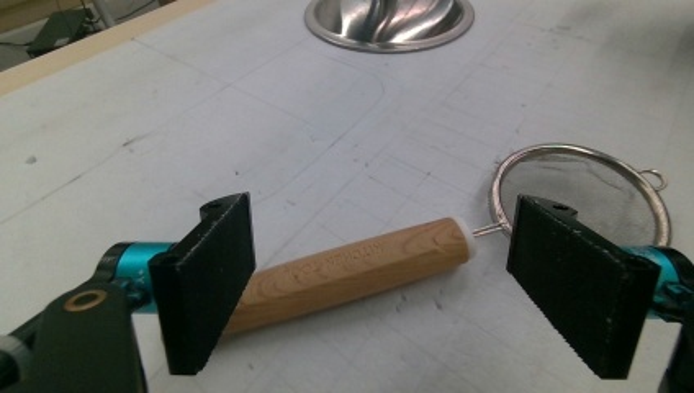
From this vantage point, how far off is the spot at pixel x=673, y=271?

The spot at pixel x=673, y=271 is at a depth of 70 mm.

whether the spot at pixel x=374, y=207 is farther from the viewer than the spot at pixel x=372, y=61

No.

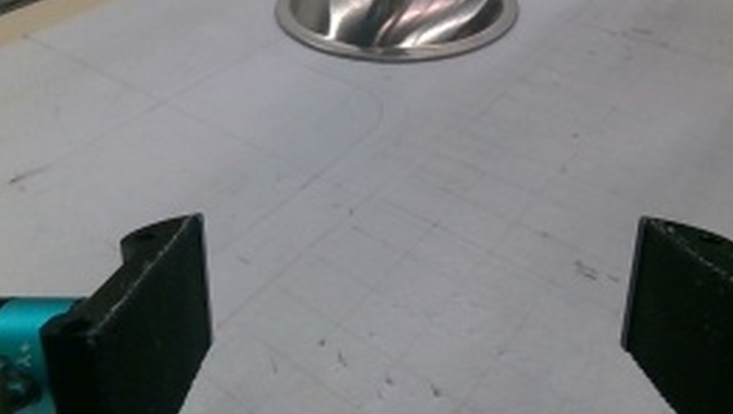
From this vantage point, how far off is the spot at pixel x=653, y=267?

The spot at pixel x=653, y=267 is at a depth of 98 mm.

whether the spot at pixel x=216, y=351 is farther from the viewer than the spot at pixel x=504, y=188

No.

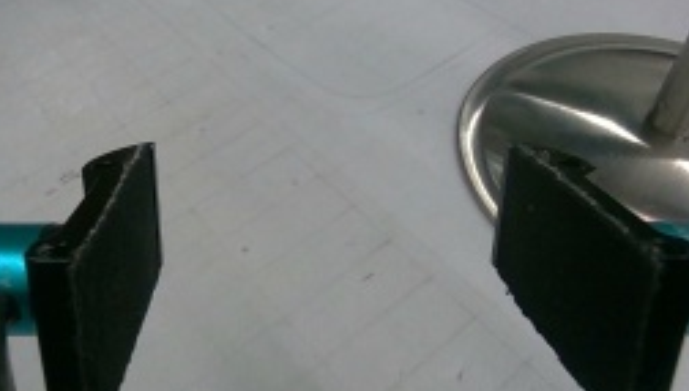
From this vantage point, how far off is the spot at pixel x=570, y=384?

The spot at pixel x=570, y=384 is at a depth of 187 mm.

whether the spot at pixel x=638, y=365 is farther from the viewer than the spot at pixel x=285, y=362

No.

